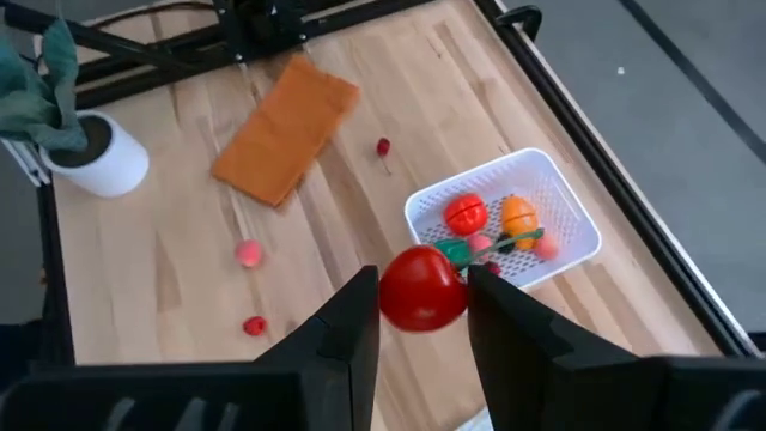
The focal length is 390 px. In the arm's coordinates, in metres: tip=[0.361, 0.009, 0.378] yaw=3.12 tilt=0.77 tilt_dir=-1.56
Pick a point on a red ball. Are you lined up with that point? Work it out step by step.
Red ball: at (421, 289)
Spot straight below the gripper: (428, 282)
Error right in the image: about -0.002 m
Error up in the image: about -0.004 m
Image right, in the arm's axes = (cos(yaw), sin(yaw)) = (cos(3.12), sin(3.12)) = (-1.000, 0.022)
Image up, in the arm's axes = (-sin(yaw), cos(yaw)) = (-0.022, -1.000)
Move = error right * image right + error up * image up = -0.002 * (-1.000, 0.022) + (-0.004) * (-0.022, -1.000) = (0.002, 0.004) m
New position = tip + move = (0.361, 0.009) + (0.002, 0.004) = (0.363, 0.013) m
Distance to move = sqrt(0.002^2 + 0.004^2) = 0.004 m
Lined up (within 0.02 m)? 0.004 < 0.02, so yes
